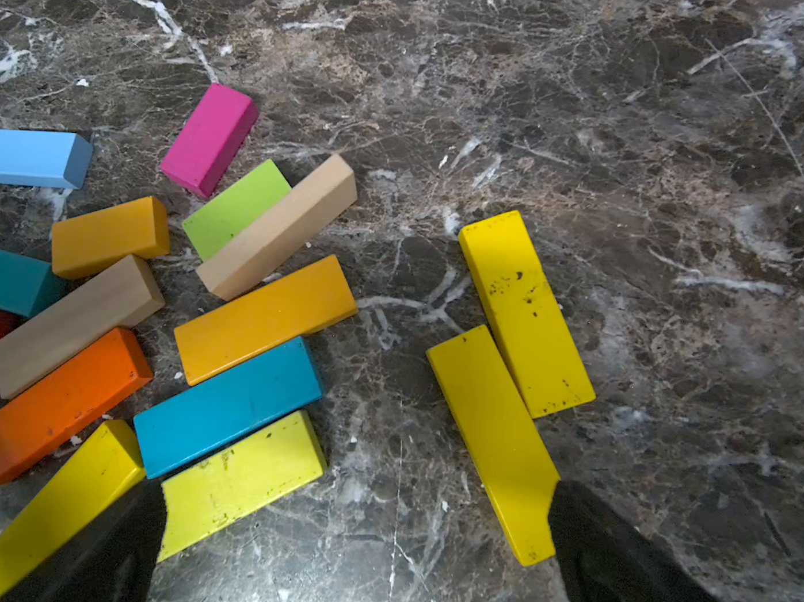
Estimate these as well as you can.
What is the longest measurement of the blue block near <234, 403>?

~9.0 centimeters.

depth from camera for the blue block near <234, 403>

~18.7 centimeters.

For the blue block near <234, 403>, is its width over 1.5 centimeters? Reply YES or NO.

YES.

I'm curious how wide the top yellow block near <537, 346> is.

~3.3 centimeters.

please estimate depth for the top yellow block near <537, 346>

~18.0 centimeters.

